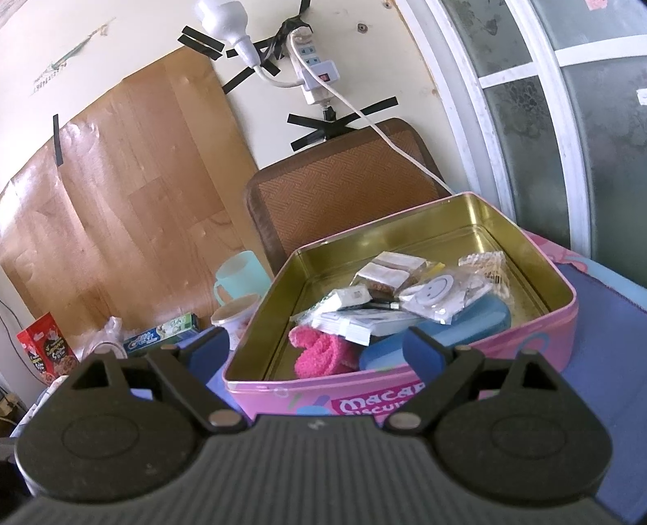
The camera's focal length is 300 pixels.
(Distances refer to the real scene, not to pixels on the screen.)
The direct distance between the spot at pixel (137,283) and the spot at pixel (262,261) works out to 28.6 centimetres.
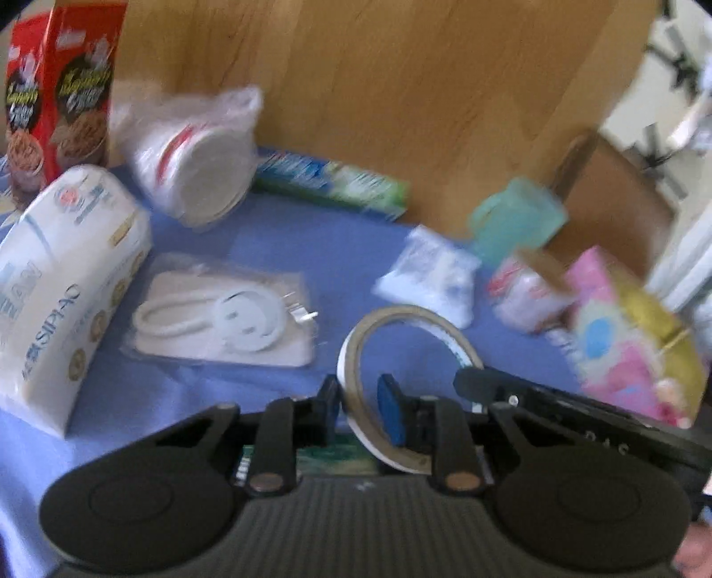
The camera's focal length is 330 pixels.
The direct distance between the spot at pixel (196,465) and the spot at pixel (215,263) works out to 18.3 centimetres.
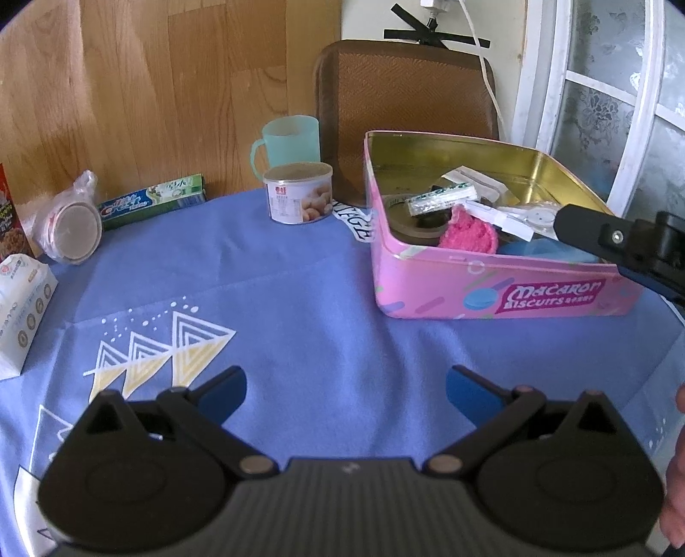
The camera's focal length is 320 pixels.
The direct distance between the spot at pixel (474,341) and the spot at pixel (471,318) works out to 2.4 centimetres.
